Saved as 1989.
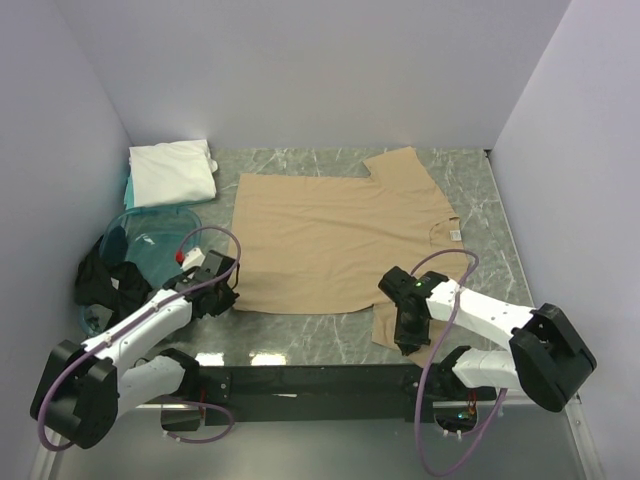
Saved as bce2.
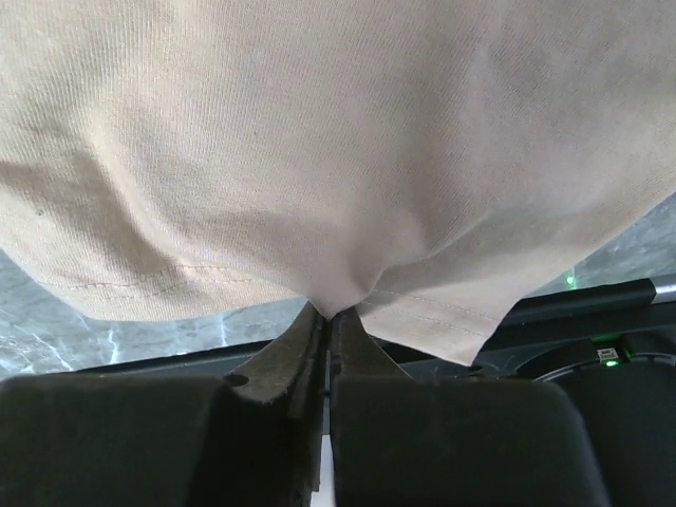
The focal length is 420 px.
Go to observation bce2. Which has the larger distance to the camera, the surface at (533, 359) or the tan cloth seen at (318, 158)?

The surface at (533, 359).

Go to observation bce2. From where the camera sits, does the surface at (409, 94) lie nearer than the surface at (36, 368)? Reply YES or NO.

YES.

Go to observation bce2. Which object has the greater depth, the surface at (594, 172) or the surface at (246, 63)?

The surface at (594, 172).

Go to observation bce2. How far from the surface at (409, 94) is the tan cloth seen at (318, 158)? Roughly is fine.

26 mm.

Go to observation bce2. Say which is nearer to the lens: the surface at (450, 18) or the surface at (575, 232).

The surface at (450, 18).

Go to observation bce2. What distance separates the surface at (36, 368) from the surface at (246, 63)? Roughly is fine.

175 mm.

